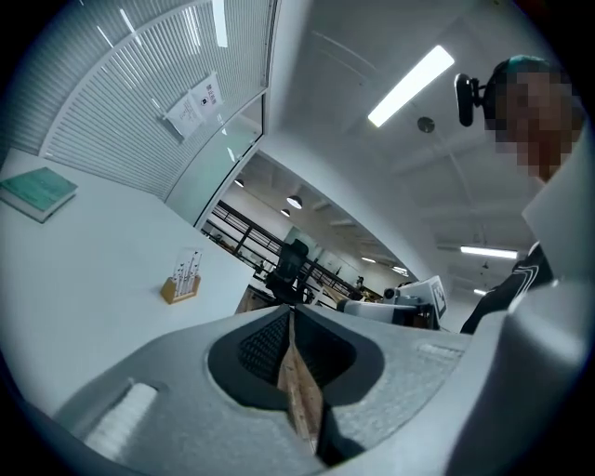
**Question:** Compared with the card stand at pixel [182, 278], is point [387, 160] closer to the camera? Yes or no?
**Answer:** No

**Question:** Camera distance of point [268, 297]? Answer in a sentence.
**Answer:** Point [268, 297] sits about 2.1 m away.

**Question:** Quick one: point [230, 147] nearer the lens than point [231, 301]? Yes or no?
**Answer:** No

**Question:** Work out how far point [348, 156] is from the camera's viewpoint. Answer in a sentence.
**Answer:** Its depth is about 2.6 m.

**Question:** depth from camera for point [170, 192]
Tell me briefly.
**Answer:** Somewhere near 1.1 m.

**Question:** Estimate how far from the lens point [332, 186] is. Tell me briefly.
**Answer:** Estimated at 2.6 m.

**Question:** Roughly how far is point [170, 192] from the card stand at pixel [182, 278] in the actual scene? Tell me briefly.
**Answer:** approx 1.3 m

